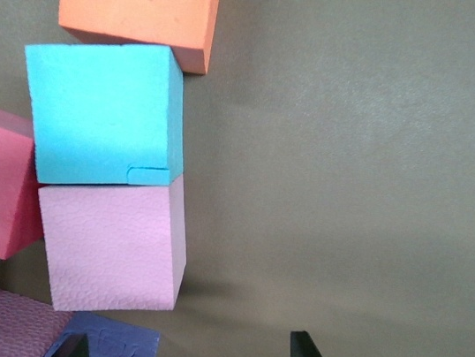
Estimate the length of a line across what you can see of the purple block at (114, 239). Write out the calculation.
True span ≈ 5.9 cm
Edge pixels: (110, 185), (120, 308)
Apparent span = √((120 − 110)² + (308 − 185)²) = 123 px
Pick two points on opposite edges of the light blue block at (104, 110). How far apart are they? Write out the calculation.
True span ≈ 5.7 cm
Edge pixels: (104, 45), (104, 183)
Apparent span = 183 − 45 = 138 px
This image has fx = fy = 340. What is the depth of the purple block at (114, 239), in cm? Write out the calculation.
Distance from the camera = focal length × true span / apparent span = 340 × 5.9 / 123 = 16.3 cm
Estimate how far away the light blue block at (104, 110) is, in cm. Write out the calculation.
Distance from the camera = focal length × true span / apparent span = 340 × 5.7 / 138 = 14.0 cm
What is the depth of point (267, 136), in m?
0.207
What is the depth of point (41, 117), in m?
0.146
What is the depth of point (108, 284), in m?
0.161
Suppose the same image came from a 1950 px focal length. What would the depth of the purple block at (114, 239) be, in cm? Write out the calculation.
Distance from the camera = focal length × true span / apparent span = 1950 × 5.9 / 123 = 93.5 cm
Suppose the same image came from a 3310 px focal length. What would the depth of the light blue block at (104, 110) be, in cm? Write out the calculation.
Distance from the camera = focal length × true span / apparent span = 3310 × 5.7 / 138 = 136.7 cm
